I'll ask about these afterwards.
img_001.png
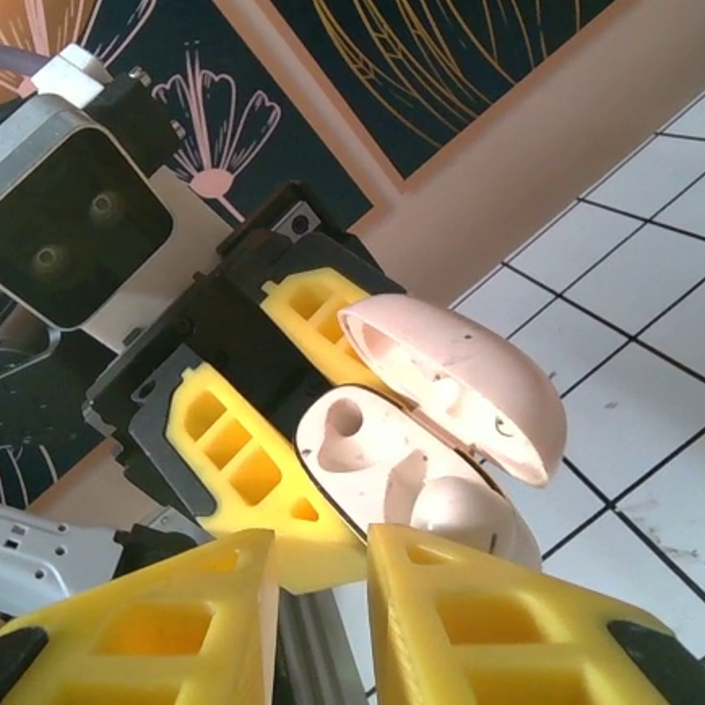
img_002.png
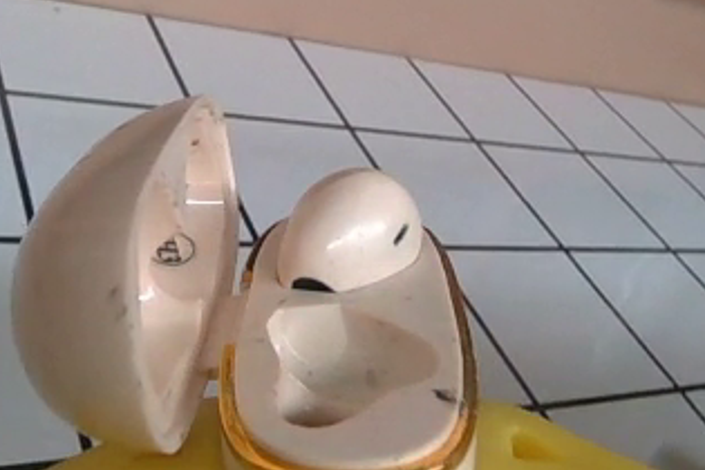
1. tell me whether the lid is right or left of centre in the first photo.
Right
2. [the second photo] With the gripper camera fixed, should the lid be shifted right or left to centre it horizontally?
Right
